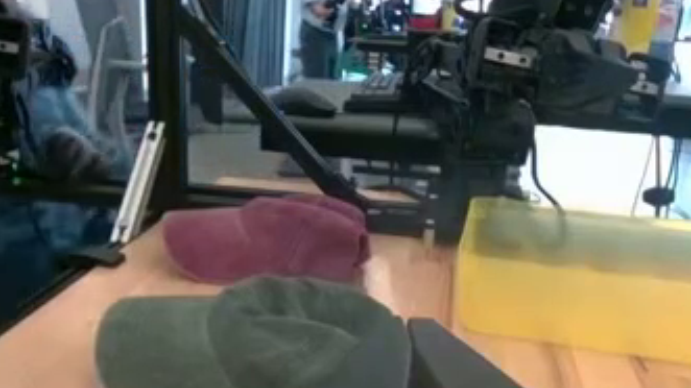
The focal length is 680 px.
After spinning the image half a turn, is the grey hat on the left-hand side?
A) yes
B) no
B
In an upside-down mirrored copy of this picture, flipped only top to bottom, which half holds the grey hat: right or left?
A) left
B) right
A
